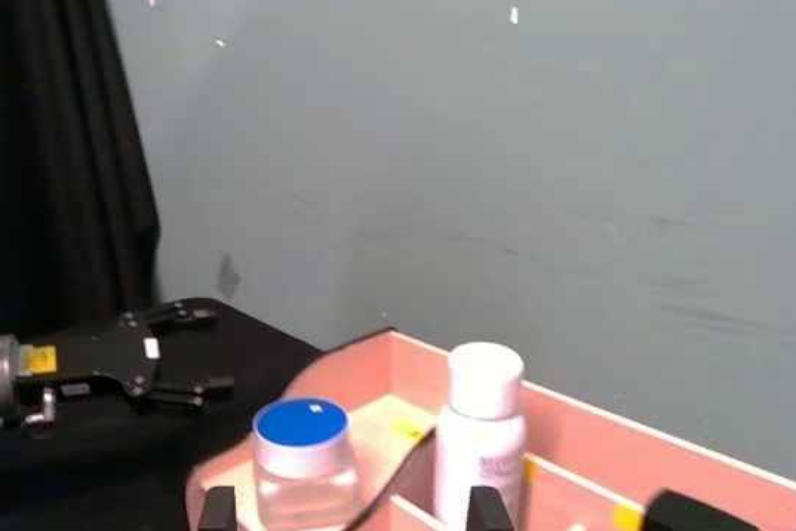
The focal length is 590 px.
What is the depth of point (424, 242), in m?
0.574
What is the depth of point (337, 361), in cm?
42.2
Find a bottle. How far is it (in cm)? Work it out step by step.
Position in the image: (482, 430)
Endpoints: (436, 436), (525, 440)
Span in the image = √((525 − 436)² + (440 − 436)²) = 89 px
Actual span ≈ 4.2 cm
Depth = focal length × actual span / span in the image = 590 × 4.2 / 89 = 27.8 cm
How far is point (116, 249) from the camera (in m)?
1.022
